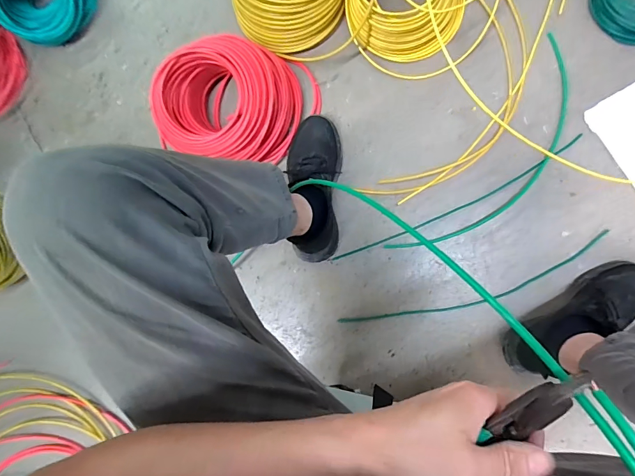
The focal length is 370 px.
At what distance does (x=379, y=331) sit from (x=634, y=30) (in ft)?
2.365

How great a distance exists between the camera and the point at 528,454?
0.228 m

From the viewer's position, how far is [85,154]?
0.287m

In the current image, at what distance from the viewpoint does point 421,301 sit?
2.329 ft

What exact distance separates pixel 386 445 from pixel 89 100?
95.2cm

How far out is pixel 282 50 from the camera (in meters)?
0.746

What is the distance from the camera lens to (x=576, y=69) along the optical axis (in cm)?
66.7

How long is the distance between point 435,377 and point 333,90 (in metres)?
0.607

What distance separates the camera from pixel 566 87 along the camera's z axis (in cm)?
66.9

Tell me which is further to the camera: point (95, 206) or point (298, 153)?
point (298, 153)

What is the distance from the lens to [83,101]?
2.872 feet

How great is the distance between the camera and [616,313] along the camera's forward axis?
582 mm

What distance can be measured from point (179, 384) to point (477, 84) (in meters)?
0.714

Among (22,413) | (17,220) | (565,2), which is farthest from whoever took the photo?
(22,413)

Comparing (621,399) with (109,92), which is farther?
(109,92)

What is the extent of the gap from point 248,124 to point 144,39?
37.7 cm

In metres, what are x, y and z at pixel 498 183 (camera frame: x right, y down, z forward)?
(0.354, -0.107, 0.691)

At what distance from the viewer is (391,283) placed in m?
0.724

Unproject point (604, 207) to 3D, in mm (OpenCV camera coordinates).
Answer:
(537, -58, 649)

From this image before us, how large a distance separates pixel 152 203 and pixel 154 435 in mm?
168

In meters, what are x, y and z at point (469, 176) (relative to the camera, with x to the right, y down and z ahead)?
(0.302, -0.122, 0.703)

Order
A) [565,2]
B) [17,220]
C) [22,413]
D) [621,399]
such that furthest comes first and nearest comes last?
[22,413]
[565,2]
[621,399]
[17,220]

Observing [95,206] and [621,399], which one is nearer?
[95,206]
